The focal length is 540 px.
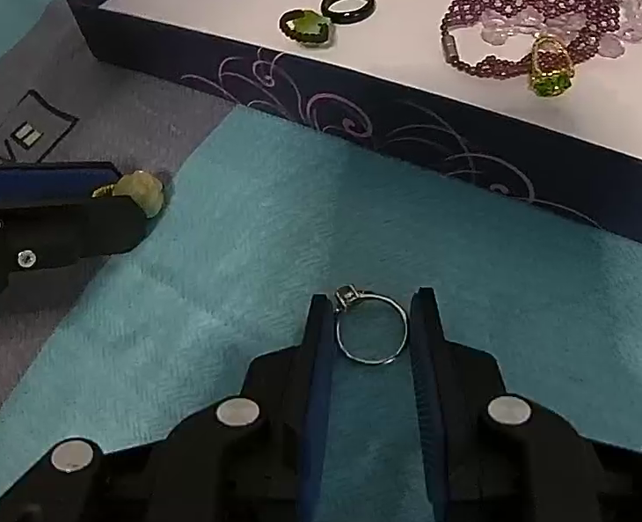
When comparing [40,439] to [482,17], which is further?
[482,17]

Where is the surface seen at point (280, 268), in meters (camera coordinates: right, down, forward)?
(-0.011, 0.002, 0.147)

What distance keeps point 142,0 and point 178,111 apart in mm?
80

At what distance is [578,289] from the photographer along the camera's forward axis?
0.415ft

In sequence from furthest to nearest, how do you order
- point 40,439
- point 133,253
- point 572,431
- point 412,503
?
1. point 133,253
2. point 40,439
3. point 412,503
4. point 572,431

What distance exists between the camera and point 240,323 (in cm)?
14.1

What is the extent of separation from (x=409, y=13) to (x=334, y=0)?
0.109ft

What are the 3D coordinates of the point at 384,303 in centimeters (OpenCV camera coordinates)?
(1.6, 1.1, 13.7)

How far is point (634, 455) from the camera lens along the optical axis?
7.0cm

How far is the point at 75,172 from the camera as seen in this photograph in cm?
15.5

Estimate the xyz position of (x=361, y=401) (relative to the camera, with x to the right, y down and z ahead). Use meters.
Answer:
(0.009, 0.033, 0.125)

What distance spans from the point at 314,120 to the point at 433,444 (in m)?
0.112

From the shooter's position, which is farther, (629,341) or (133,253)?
(133,253)

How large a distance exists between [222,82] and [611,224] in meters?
0.133

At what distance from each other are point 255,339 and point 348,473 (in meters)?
0.042

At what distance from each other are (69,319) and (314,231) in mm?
79

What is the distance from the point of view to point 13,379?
0.465 feet

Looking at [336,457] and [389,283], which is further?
[389,283]

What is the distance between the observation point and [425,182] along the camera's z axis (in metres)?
0.153

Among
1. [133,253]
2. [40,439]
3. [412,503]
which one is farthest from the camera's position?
[133,253]

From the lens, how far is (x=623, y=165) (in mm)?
110

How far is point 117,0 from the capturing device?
0.214 meters

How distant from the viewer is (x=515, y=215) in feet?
0.465
